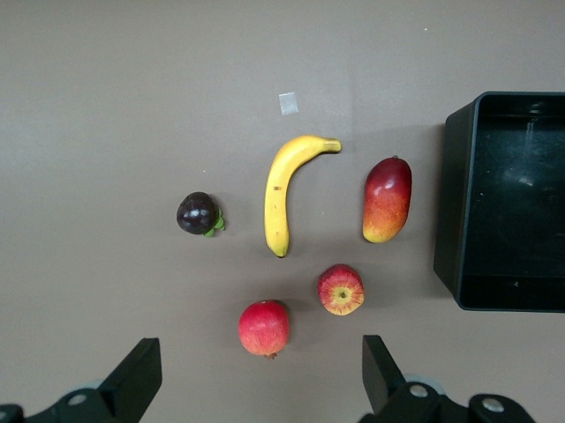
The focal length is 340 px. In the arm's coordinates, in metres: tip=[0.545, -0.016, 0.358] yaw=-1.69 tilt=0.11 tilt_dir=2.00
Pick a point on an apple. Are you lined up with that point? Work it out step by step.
Apple: at (342, 289)
Spot straight below the gripper: (302, 220)
Gap right in the picture ≈ 0.058 m
Gap up in the picture ≈ -0.088 m
Picture right, in the arm's axes = (cos(yaw), sin(yaw)) = (cos(-1.69), sin(-1.69)) = (-0.119, -0.993)
Picture up, in the arm's axes = (-sin(yaw), cos(yaw)) = (0.993, -0.119)
Move = gap right × picture right + gap up × picture up = 0.058 × (-0.119, -0.993) + (-0.088) × (0.993, -0.119) = (-0.094, -0.047) m
Target = tip + move = (0.545, -0.016) + (-0.094, -0.047) = (0.451, -0.063) m
Length of the move = √((-0.094)² + (-0.047)²) = 0.105 m
Lined up (within 0.02 m)? 0.105 ≥ 0.02, so no
